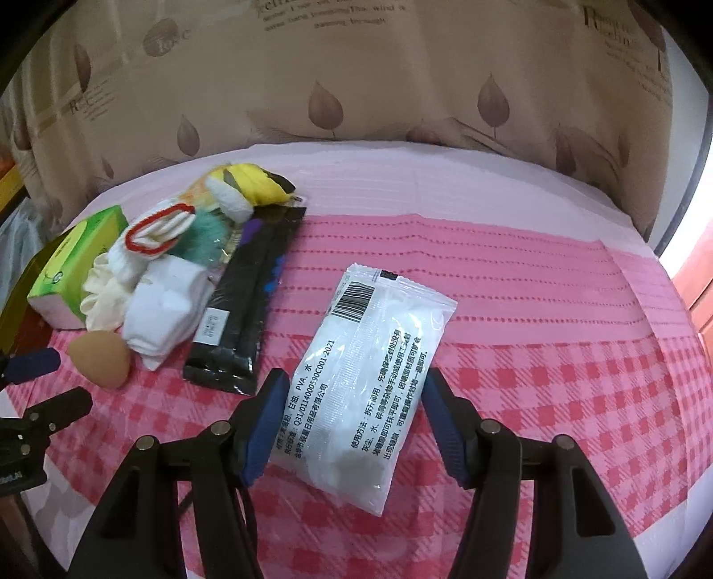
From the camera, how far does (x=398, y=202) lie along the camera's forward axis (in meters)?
0.26

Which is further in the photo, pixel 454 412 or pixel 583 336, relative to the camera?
pixel 583 336

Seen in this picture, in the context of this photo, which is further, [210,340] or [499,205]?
[499,205]

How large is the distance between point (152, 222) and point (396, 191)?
234 millimetres

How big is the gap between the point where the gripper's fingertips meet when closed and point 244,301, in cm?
8.9

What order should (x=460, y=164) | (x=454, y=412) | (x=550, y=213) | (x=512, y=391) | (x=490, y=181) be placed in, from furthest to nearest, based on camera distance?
1. (x=460, y=164)
2. (x=490, y=181)
3. (x=550, y=213)
4. (x=512, y=391)
5. (x=454, y=412)

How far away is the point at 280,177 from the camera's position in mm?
229

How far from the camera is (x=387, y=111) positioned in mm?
320

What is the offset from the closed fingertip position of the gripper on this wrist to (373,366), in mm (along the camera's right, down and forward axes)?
(6, -9, -16)

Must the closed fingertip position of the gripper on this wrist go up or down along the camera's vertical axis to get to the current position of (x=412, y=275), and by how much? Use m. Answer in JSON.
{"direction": "up", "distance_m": 0.056}

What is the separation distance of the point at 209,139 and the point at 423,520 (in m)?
0.58

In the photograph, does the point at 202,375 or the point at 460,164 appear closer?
the point at 202,375

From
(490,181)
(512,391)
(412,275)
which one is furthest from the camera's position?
(490,181)

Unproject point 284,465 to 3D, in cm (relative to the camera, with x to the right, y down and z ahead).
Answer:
(-3.1, 7.1, 10.2)

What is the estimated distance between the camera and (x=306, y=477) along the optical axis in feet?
0.33

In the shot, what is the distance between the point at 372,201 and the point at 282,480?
247 millimetres

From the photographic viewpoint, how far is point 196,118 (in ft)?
1.16

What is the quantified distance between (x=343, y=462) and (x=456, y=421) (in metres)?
0.05

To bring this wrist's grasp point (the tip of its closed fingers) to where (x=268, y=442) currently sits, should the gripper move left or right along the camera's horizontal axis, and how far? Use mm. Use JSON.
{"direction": "left", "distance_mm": 31}

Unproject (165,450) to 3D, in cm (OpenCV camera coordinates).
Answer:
(-5.9, 4.6, 6.1)

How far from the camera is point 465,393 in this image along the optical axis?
0.14m

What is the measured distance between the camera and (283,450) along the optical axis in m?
0.10

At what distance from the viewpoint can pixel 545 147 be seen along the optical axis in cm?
31.9

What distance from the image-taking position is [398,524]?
96 mm

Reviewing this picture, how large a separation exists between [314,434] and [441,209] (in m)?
0.23

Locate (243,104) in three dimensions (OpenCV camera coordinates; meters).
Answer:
(-0.184, -0.323, 0.336)

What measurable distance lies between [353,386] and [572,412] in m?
0.14
